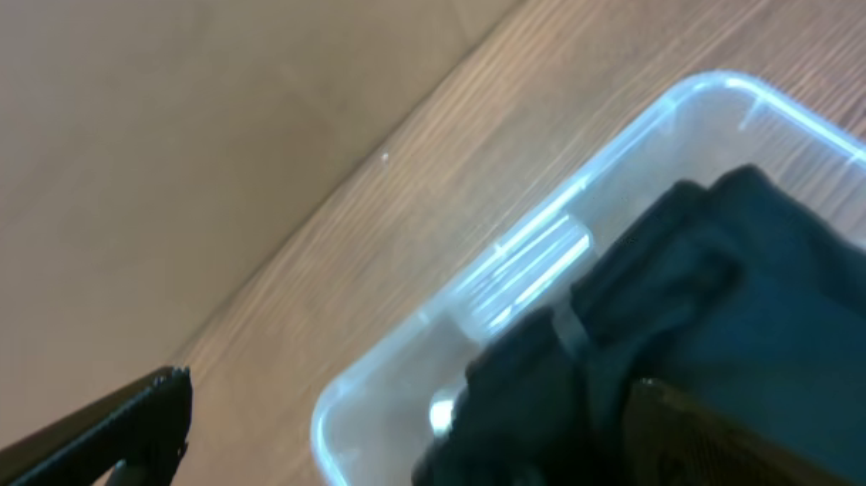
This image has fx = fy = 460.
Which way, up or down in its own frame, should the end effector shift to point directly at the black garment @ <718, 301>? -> It's down.
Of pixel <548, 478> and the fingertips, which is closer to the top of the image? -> The fingertips are closer to the top edge than pixel <548, 478>.
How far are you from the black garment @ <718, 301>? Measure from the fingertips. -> About 17.5 centimeters from the black garment @ <718, 301>.
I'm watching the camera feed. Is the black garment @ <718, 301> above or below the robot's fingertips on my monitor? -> In the camera image, the black garment @ <718, 301> is above the robot's fingertips.
